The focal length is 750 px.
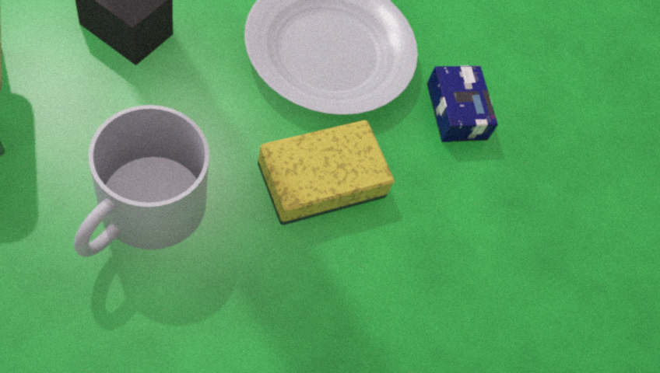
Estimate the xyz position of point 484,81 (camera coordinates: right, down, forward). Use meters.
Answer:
(0.141, -0.096, 0.683)

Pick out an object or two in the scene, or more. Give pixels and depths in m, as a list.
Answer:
- plate (332, 52): 0.700 m
- box (461, 103): 0.667 m
- sponge (324, 172): 0.607 m
- mug (145, 172): 0.607 m

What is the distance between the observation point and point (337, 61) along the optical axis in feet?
2.283

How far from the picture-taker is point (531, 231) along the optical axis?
2.131 ft

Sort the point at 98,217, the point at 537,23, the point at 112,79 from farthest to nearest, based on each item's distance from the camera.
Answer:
the point at 537,23 → the point at 112,79 → the point at 98,217

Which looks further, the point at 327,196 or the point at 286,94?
the point at 286,94

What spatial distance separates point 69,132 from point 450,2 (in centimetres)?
39.4

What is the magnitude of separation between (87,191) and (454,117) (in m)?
0.315

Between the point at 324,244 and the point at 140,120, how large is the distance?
6.88 inches

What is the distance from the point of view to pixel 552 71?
0.742m

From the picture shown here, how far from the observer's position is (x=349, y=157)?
618 mm

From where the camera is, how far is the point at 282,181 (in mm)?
596

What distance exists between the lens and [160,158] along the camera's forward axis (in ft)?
2.020

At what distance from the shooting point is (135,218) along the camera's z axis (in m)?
0.534

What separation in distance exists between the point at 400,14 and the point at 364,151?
0.170 metres

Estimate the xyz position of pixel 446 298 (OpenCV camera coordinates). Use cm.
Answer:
(9.4, 9.1, 60.6)

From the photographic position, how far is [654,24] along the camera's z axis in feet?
2.621

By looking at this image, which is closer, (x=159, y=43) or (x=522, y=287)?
(x=522, y=287)
